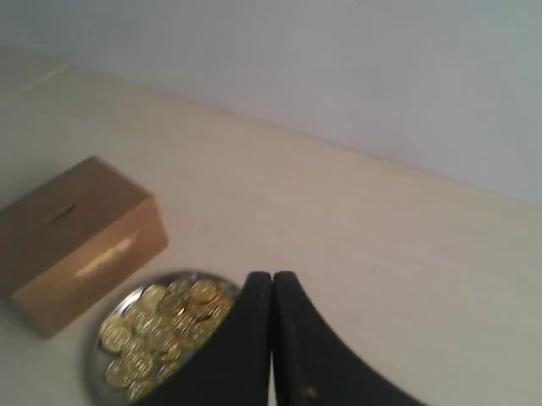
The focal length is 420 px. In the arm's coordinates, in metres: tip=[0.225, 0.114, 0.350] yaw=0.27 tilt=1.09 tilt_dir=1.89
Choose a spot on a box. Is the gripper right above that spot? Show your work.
Box: pixel (80, 236)
Where the gripper would land: below the picture
Gap right in the picture ≈ -0.248 m
Gap up in the picture ≈ 0.235 m
Picture right, in the arm's axes = (cos(yaw), sin(yaw)) = (cos(0.27), sin(0.27)) = (0.964, 0.267)
Picture up, in the arm's axes = (-sin(yaw), cos(yaw)) = (-0.267, 0.964)
Move = gap right × picture right + gap up × picture up = -0.248 × (0.964, 0.267) + 0.235 × (-0.267, 0.964) = (-0.302, 0.160) m
Goal = tip + move = (0.225, 0.114) + (-0.302, 0.160) = (-0.077, 0.274) m
Distance to move = √((-0.302)² + 0.160²) = 0.342 m
Lined up (within 0.02 m)? 0.342 ≥ 0.02, so no
